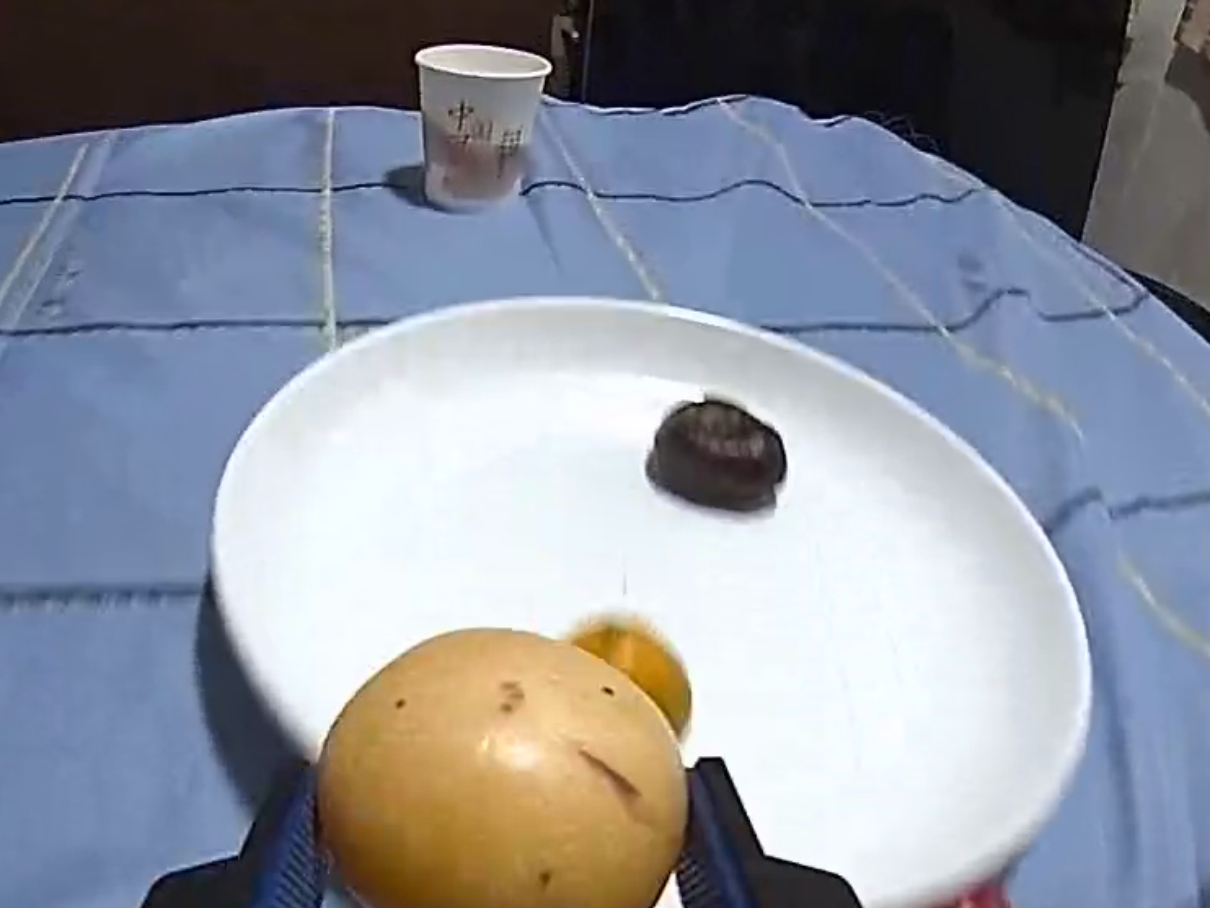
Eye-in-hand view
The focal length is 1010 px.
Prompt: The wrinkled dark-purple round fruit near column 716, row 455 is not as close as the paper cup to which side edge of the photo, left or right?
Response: Left

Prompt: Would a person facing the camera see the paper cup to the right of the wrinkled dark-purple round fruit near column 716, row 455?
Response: Yes

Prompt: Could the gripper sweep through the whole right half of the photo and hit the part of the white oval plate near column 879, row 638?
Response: Yes

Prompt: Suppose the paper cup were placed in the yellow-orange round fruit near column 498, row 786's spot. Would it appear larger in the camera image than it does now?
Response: Yes

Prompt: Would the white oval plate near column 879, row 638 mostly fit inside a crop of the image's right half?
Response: Yes

